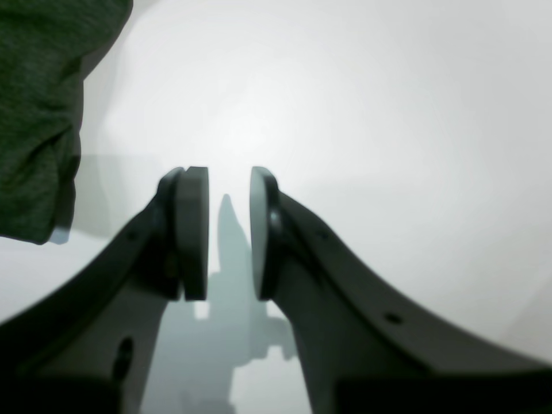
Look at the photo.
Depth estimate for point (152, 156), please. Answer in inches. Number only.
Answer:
6.2
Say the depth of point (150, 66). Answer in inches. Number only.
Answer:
6.0
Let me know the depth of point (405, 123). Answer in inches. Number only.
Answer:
7.2
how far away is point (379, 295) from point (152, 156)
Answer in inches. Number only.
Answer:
5.2
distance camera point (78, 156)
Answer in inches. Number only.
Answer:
5.9
